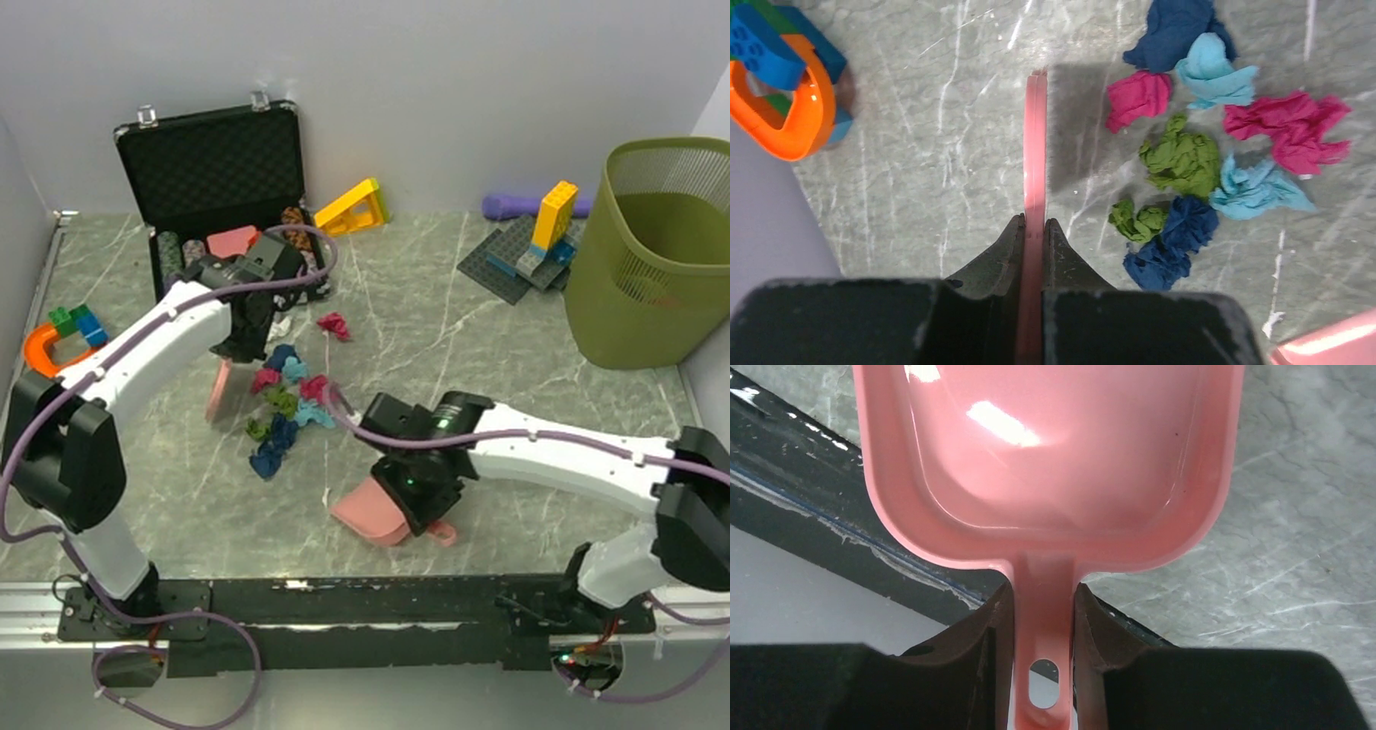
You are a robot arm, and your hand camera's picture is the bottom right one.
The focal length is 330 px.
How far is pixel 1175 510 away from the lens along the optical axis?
144 mm

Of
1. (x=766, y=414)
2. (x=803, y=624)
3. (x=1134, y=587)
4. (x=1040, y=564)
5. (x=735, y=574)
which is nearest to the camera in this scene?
(x=1040, y=564)

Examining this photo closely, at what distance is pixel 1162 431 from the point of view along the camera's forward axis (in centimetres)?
14.0

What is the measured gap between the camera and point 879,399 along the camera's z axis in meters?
0.126

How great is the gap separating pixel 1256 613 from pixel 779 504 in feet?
1.145

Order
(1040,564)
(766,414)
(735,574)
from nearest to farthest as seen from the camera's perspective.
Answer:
1. (1040,564)
2. (766,414)
3. (735,574)

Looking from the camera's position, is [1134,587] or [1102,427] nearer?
[1102,427]

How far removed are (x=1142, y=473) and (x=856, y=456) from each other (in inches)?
6.37

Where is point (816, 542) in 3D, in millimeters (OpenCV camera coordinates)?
(-174, -2, 235)

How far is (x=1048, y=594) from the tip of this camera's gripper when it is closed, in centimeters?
1.7

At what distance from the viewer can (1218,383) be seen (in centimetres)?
12.6

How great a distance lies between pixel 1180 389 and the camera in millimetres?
134

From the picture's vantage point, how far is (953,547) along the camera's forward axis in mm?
138

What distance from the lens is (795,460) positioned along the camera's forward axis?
0.195 m

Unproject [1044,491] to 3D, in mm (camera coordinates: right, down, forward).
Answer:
(-7, -25, 150)

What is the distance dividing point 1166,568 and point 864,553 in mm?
217

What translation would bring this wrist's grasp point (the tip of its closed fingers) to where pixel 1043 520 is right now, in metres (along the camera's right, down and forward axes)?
(-0.001, -0.030, 0.003)

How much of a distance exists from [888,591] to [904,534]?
6.41 inches

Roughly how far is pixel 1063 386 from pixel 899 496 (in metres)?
0.081

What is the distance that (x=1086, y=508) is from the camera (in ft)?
0.494

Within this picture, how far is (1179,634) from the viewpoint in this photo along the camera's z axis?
11.13 inches

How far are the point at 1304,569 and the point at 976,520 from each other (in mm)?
218

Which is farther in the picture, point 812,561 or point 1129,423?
point 812,561

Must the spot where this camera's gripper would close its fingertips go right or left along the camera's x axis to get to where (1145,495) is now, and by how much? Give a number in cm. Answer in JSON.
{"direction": "right", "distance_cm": 4.4}

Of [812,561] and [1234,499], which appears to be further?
[812,561]

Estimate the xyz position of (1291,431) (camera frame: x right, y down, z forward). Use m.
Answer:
(0.115, -0.057, 0.162)

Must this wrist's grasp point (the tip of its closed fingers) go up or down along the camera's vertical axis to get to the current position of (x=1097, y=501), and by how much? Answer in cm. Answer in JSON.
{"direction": "up", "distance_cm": 3.9}
